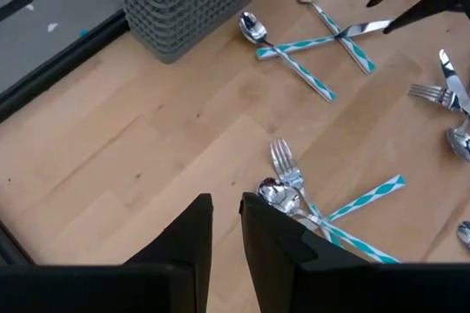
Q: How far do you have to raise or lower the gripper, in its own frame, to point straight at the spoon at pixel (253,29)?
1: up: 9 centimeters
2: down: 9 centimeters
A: 1
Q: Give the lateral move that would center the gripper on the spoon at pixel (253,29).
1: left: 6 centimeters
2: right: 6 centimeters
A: 2
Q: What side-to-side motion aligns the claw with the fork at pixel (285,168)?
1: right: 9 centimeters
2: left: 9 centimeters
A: 1
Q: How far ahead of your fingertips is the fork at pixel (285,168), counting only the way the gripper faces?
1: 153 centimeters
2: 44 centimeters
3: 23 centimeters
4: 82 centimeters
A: 3
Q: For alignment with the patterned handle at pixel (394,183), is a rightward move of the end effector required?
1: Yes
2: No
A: 1
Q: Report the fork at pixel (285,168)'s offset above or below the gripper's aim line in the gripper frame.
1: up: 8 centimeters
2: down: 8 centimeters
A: 2
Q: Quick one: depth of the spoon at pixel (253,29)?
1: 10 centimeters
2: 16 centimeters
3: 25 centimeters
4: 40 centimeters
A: 4
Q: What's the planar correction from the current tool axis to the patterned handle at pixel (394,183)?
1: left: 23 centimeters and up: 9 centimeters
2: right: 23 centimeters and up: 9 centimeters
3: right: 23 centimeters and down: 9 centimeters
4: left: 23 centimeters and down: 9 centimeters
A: 3
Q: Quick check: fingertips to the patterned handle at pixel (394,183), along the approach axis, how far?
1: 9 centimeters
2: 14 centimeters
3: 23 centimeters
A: 3
